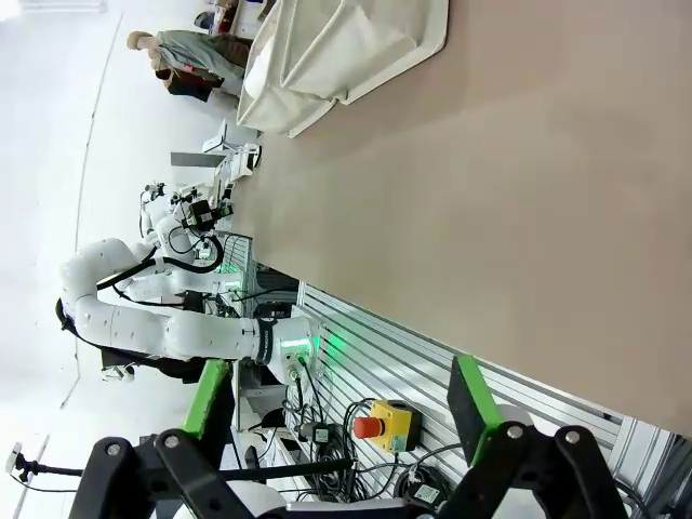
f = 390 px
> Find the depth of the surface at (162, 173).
around 481.6 cm
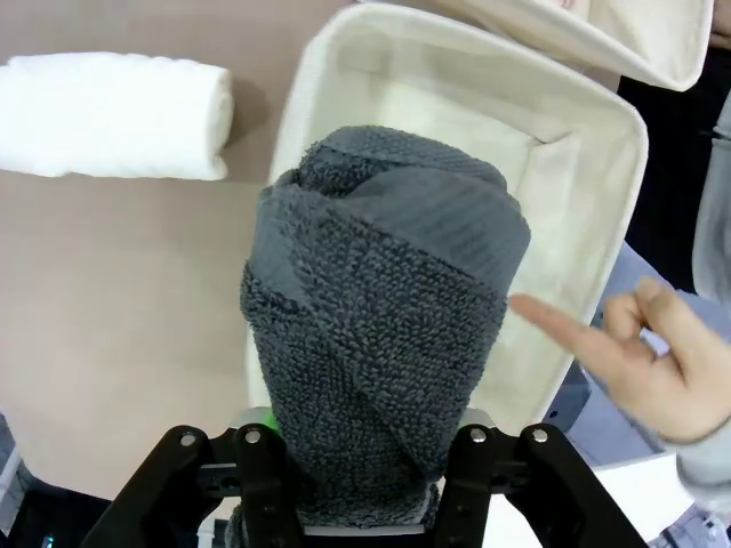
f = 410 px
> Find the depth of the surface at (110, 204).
around 28.6 cm
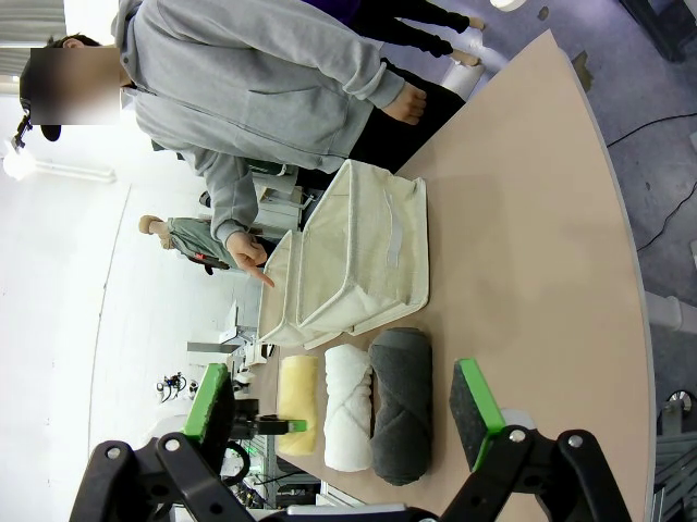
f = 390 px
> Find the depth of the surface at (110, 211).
around 548.2 cm
